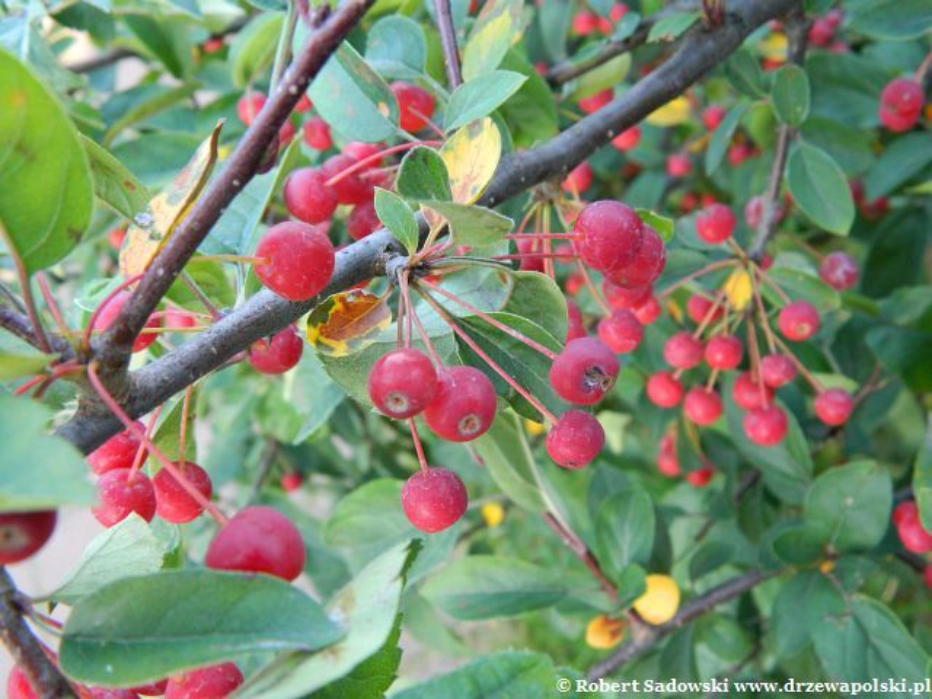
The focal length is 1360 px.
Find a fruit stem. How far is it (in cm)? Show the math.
Location: (150, 444)
Opposite edges: (88, 364), (223, 524)
Span in the image = √((223 - 88)² + (524 - 364)²) = 209 px
True span ≈ 2.6 cm
Depth = focal length · true span / span in the image = 1360 · 2.6 / 209 = 16.9 cm
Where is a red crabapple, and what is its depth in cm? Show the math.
Location: (258, 545)
Opposite edges: (210, 542), (303, 546)
Span in the image = √((303 - 210)² + (546 - 542)²) = 93 px
True span ≈ 1.2 cm
Depth = focal length · true span / span in the image = 1360 · 1.2 / 93 = 17.5 cm
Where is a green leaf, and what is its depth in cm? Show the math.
Location: (185, 624)
Opposite edges: (63, 638), (322, 609)
Span in the image = √((322 - 63)² + (638 - 609)²) = 261 px
True span ≈ 3.1 cm
Depth = focal length · true span / span in the image = 1360 · 3.1 / 261 = 16.2 cm
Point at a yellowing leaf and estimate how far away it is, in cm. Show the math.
Location: (168, 210)
Opposite edges: (123, 274), (222, 121)
Span in the image = √((222 - 123)² + (274 - 121)²) = 182 px
True span ≈ 2.6 cm
Depth = focal length · true span / span in the image = 1360 · 2.6 / 182 = 19.4 cm
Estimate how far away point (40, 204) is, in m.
0.17
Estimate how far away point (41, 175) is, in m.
0.17
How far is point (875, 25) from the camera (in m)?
0.31
